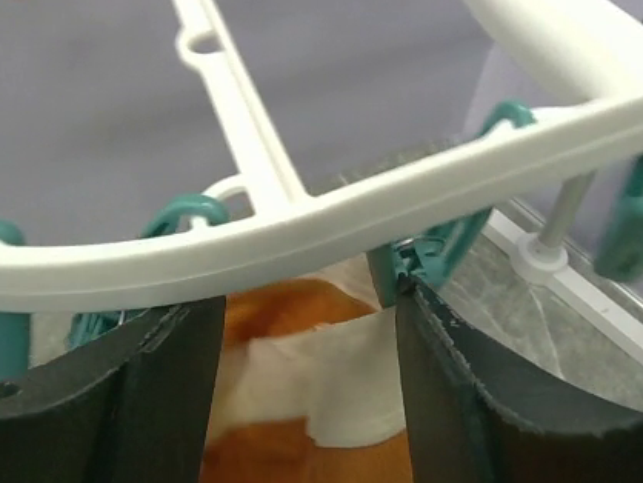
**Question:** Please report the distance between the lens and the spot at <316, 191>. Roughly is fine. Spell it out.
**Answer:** seven hundred twenty-three millimetres

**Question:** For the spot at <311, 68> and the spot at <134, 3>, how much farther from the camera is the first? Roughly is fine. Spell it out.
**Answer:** one hundred fifty-eight millimetres

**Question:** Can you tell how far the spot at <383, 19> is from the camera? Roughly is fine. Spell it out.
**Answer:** six hundred thirty millimetres

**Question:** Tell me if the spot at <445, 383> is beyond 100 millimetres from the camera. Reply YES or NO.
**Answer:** NO

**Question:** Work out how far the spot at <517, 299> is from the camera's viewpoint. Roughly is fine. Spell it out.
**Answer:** six hundred forty-three millimetres

